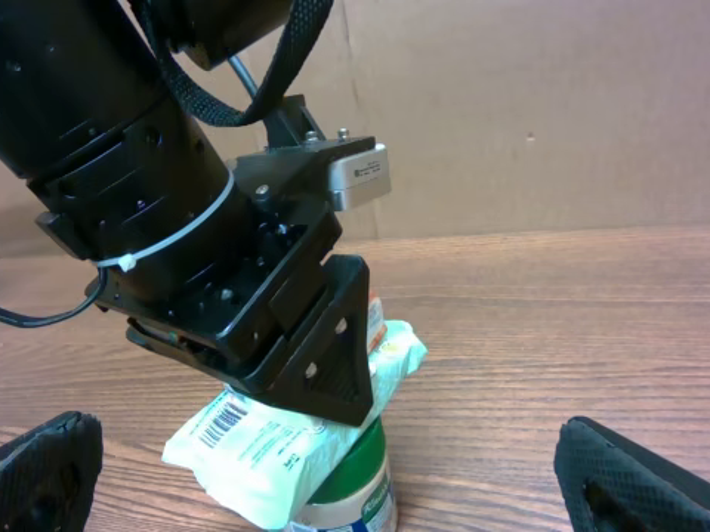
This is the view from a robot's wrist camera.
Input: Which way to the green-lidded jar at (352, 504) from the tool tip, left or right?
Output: right
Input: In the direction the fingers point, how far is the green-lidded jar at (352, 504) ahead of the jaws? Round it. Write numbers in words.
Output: three inches
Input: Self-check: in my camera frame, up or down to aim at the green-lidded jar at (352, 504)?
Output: down
